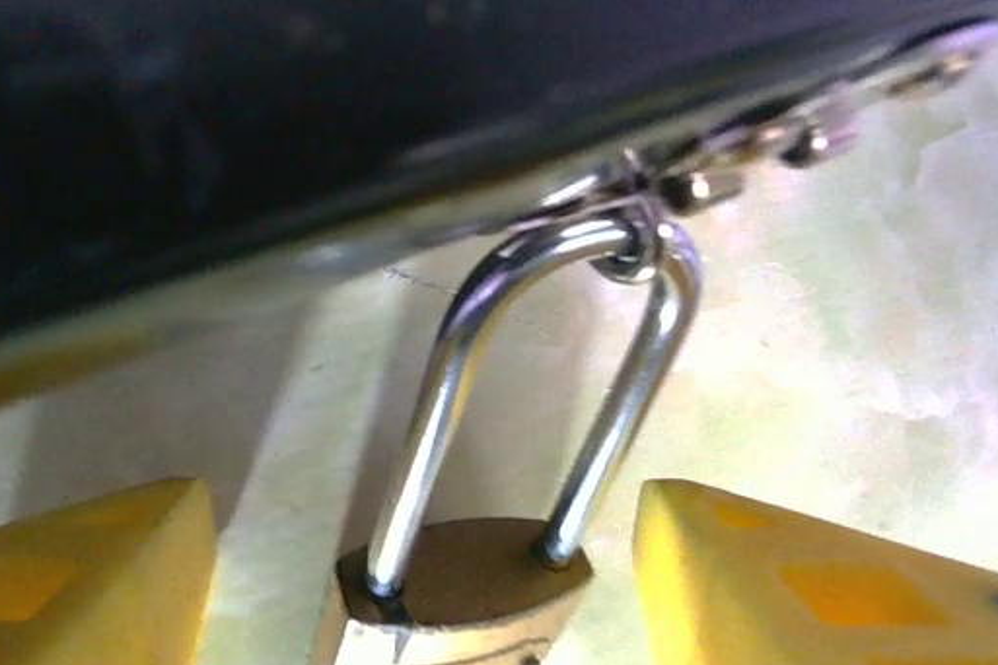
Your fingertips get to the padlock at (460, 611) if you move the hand 4 mm to the right, 2 mm down and 18 mm back.
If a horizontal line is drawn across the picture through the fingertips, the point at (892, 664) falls below it.
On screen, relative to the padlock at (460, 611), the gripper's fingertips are higher.
